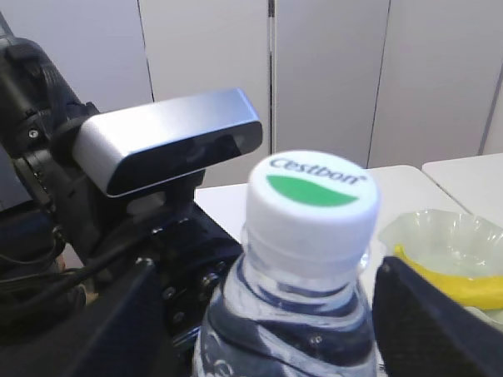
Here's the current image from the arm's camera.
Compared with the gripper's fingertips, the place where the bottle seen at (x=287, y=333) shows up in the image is lower.
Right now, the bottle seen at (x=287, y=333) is 19 millimetres from the gripper tips.
